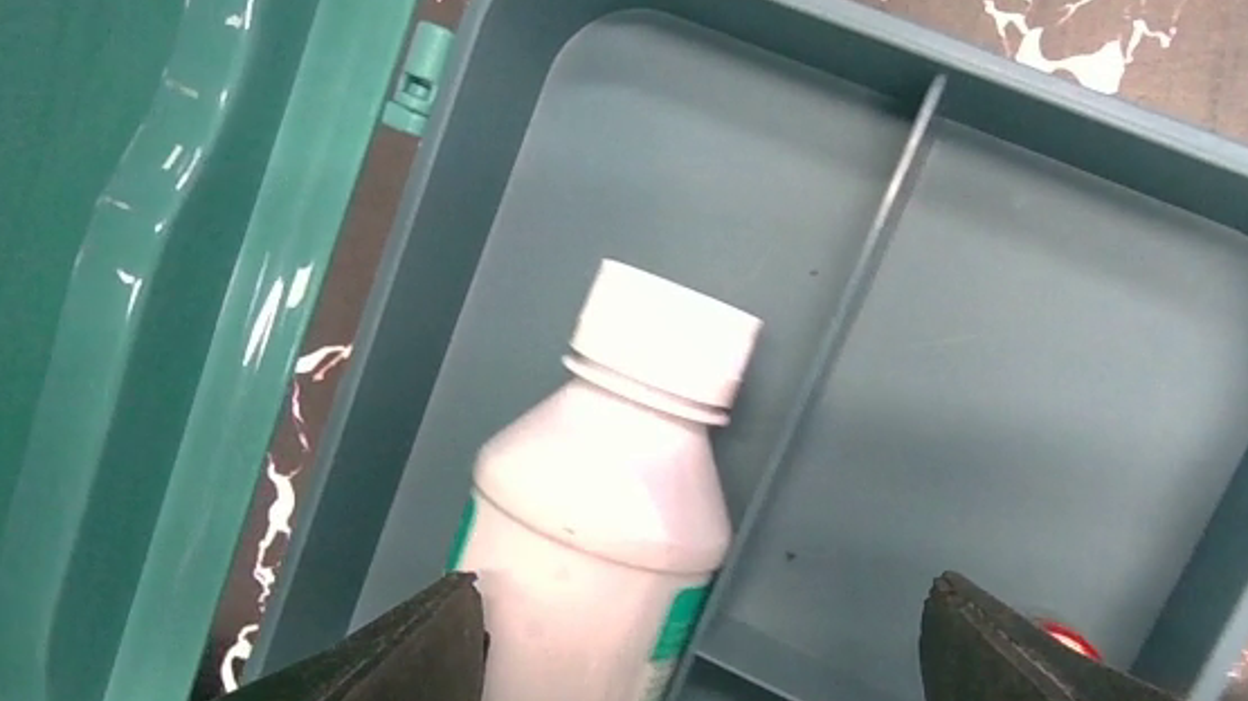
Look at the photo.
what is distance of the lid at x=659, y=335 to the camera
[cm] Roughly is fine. That's 15 cm.
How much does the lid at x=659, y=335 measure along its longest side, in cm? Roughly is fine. 3 cm end to end.
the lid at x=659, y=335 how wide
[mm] Approximately 16 mm.
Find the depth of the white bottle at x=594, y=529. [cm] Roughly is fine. Approximately 14 cm.
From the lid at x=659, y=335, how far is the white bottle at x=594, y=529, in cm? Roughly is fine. It's about 3 cm.
